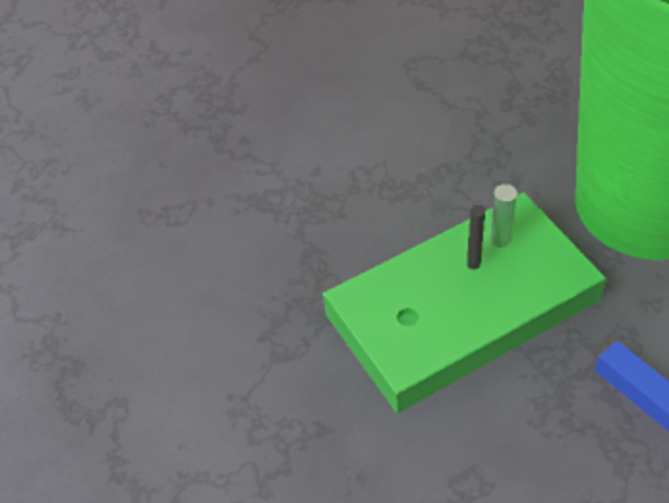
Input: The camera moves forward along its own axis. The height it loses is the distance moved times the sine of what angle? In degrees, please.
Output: 51
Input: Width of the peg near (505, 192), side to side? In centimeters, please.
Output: 0.7
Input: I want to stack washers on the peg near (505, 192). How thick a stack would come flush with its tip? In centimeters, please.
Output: 2.4
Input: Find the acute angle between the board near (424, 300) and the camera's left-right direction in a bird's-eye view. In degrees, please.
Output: 30
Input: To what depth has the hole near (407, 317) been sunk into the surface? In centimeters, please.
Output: 0.3
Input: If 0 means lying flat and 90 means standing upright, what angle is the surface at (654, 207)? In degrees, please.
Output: 84
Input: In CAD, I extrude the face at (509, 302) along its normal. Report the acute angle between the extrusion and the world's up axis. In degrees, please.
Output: 0
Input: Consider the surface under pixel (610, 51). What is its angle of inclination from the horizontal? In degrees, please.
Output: 84
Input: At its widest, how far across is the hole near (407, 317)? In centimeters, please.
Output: 0.7
